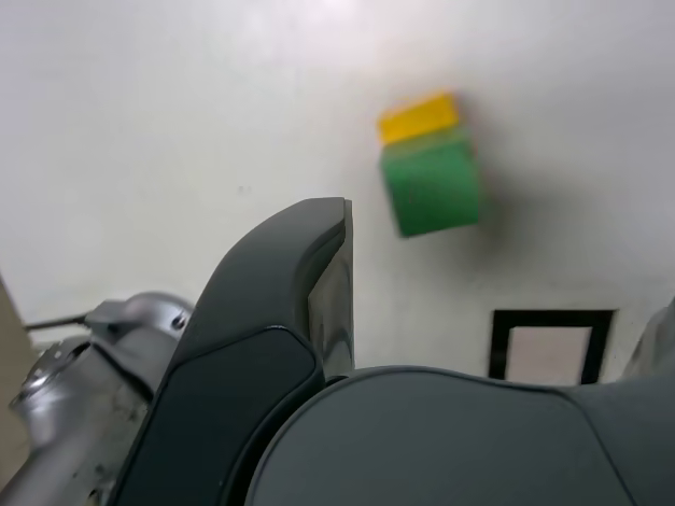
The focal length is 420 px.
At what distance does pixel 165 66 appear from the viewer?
0.982 ft

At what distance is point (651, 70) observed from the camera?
25.2 cm

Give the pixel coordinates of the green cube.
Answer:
(431, 187)

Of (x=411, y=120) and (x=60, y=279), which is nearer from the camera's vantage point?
(x=411, y=120)

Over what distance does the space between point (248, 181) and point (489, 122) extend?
0.595 ft

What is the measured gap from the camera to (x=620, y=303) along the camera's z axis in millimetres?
327

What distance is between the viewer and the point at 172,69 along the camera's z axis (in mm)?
300

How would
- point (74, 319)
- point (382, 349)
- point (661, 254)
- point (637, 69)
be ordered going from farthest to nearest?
point (74, 319) → point (382, 349) → point (661, 254) → point (637, 69)

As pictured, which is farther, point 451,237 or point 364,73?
point 451,237

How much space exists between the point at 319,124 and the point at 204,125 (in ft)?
0.290

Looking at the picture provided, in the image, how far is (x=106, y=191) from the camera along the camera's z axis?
357mm

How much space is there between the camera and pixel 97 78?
1.023 feet

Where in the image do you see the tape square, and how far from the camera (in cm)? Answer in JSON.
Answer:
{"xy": [551, 348], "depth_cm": 35.7}

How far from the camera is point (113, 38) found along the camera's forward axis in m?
0.296

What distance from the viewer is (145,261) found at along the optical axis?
1.261ft

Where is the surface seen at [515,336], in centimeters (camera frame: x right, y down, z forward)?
(15.2, 7.1, 35.7)

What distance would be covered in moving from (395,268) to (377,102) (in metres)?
0.131

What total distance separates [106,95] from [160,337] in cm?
20.6

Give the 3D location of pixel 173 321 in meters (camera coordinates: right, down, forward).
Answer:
(-0.150, 0.063, 0.383)

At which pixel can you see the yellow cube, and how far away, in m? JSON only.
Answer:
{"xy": [418, 118], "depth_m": 0.270}
